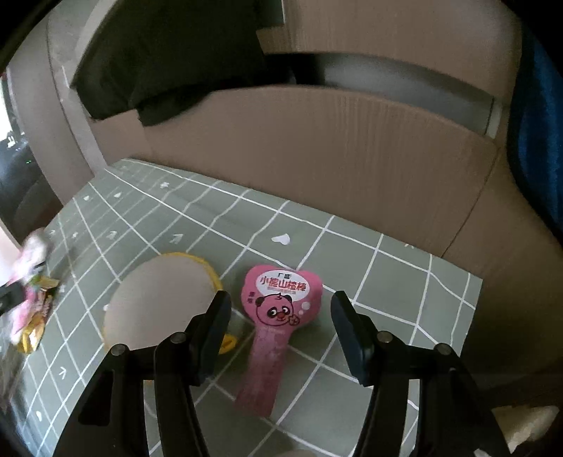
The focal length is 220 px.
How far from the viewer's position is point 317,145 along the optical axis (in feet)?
0.52

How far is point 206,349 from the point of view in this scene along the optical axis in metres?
0.07

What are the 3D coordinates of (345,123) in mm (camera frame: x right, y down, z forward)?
(45, -80, 132)

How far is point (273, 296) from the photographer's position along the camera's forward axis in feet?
0.41

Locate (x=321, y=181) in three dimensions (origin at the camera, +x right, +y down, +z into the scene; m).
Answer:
(0.035, -0.048, 0.179)

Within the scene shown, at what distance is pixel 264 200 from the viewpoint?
0.701 ft

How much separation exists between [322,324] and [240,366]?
5.9 cm

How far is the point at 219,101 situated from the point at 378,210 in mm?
176

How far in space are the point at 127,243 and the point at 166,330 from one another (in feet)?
0.41

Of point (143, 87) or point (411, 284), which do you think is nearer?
point (411, 284)

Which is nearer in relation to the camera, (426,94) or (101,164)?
(426,94)

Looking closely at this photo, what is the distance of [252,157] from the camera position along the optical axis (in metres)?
0.20

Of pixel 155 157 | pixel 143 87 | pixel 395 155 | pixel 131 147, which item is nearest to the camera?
pixel 395 155

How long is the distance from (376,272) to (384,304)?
1.03 inches

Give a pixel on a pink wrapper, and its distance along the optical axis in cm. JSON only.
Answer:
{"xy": [277, 316], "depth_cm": 11.8}

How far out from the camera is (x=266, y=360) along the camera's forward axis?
101mm

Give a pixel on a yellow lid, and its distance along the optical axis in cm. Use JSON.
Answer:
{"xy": [159, 302], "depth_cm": 13.3}

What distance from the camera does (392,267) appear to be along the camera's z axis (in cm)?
15.1

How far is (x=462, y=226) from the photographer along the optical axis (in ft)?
0.41
